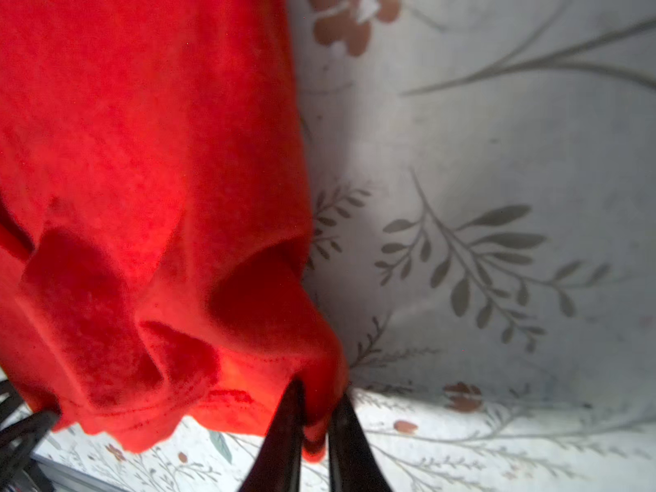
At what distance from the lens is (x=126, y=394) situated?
89 mm

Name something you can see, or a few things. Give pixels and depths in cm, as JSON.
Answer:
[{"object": "cloth", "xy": [128, 170], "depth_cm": 8.1}]

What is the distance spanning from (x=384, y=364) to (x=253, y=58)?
90 mm

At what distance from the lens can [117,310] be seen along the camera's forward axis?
0.10 meters

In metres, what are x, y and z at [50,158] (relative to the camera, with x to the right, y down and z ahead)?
(-0.095, -0.028, 0.090)

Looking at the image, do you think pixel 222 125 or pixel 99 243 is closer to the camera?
pixel 222 125

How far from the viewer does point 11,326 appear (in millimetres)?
149

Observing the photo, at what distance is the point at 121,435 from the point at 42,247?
0.07 metres

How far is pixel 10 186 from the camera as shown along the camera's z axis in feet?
0.34

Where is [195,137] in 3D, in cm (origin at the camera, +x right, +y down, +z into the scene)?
(-3.1, -2.4, 6.3)

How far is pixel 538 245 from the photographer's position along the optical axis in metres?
0.07

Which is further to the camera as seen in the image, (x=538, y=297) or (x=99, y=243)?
(x=99, y=243)

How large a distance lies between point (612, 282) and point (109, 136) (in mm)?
135

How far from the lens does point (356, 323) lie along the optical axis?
0.296 feet

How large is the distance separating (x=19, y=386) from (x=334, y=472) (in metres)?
0.23

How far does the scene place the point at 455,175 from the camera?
0.214 ft

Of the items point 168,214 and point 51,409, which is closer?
point 168,214

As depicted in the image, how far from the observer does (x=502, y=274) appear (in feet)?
0.23
